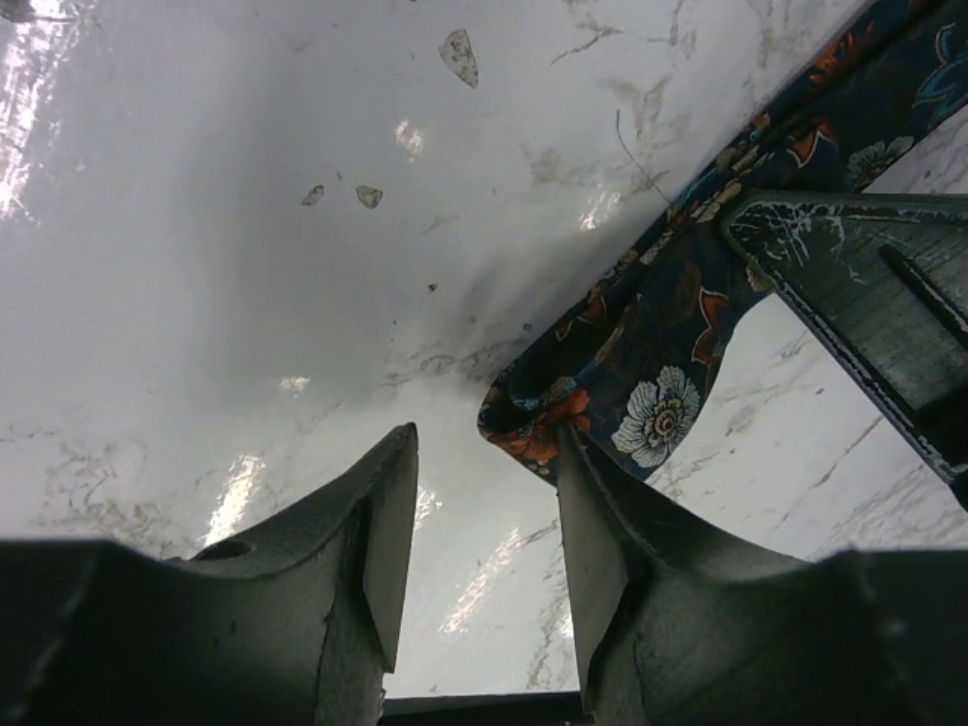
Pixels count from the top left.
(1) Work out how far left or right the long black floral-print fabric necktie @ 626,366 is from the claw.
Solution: 3.4 centimeters to the right.
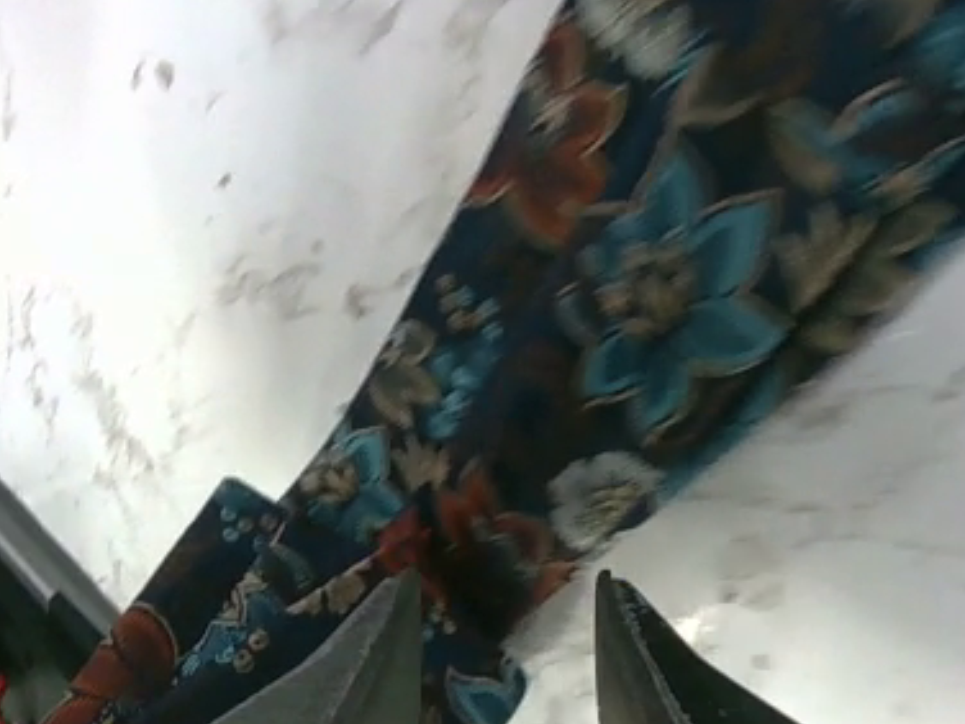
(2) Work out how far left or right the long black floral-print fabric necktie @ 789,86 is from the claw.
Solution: 3.3 centimeters to the right.
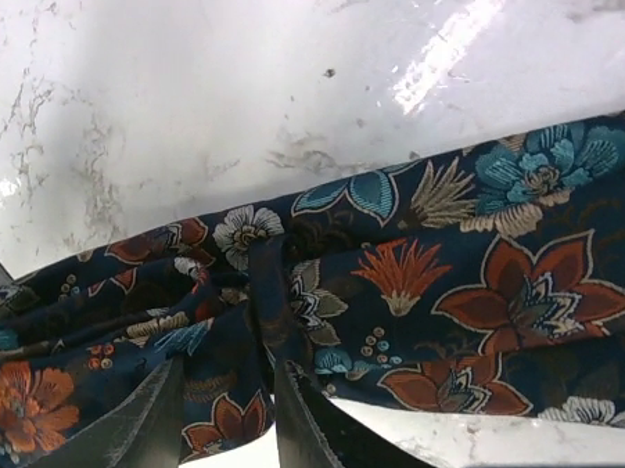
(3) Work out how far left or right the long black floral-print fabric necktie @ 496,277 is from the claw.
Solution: 6.0 centimeters to the right.
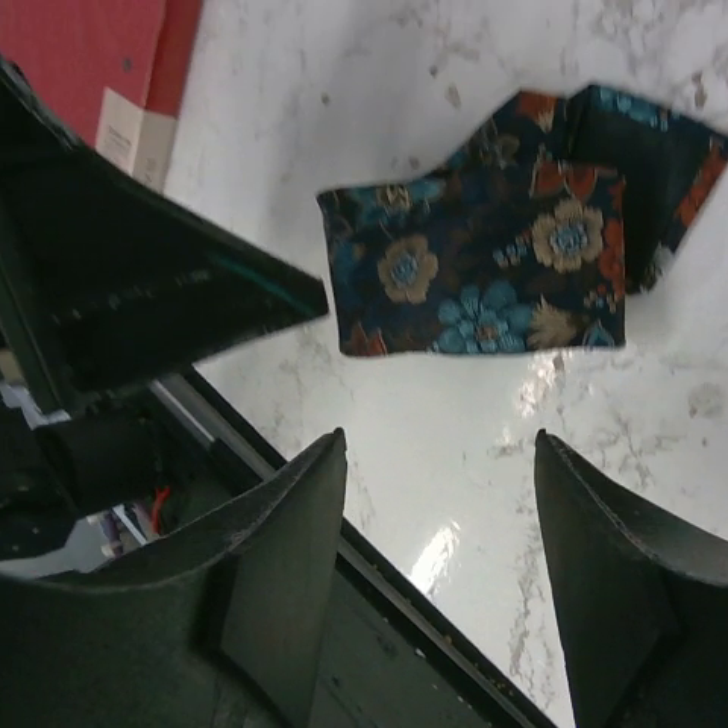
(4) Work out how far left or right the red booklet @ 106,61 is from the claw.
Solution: 19.1 centimeters to the left.
